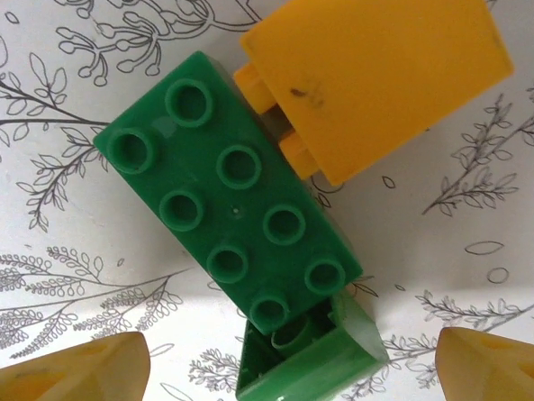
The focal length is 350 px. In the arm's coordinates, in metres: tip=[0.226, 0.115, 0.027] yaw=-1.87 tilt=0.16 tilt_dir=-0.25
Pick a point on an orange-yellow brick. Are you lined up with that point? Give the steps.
Orange-yellow brick: at (376, 78)
Going straight down, the gripper lands at: (293, 347)
Error right in the image: about 0.015 m
Error up in the image: about 0.065 m
Image right, in the arm's axes = (cos(yaw), sin(yaw)) = (cos(-1.87), sin(-1.87)) = (-0.295, -0.956)
Image up, in the arm's axes = (-sin(yaw), cos(yaw)) = (0.956, -0.295)
Move = error right * image right + error up * image up = 0.015 * (-0.295, -0.956) + 0.065 * (0.956, -0.295) = (0.058, -0.034) m
New position = tip + move = (0.226, 0.115) + (0.058, -0.034) = (0.284, 0.081) m
Distance to move = sqrt(0.058^2 + (-0.034)^2) = 0.067 m
Lined up (within 0.02 m)? 0.067 >= 0.02, so no
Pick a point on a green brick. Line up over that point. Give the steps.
Green brick: at (228, 191)
Going straight down, the gripper lands at: (293, 347)
Error right in the image: about -0.013 m
Error up in the image: about 0.043 m
Image right, in the arm's axes = (cos(yaw), sin(yaw)) = (cos(-1.87), sin(-1.87)) = (-0.295, -0.956)
Image up, in the arm's axes = (-sin(yaw), cos(yaw)) = (0.956, -0.295)
Move = error right * image right + error up * image up = -0.013 * (-0.295, -0.956) + 0.043 * (0.956, -0.295) = (0.045, 0.000) m
New position = tip + move = (0.226, 0.115) + (0.045, 0.000) = (0.271, 0.115) m
Distance to move = sqrt(0.045^2 + 0.000^2) = 0.045 m
Lined up already (within 0.02 m)? 0.045 >= 0.02, so no
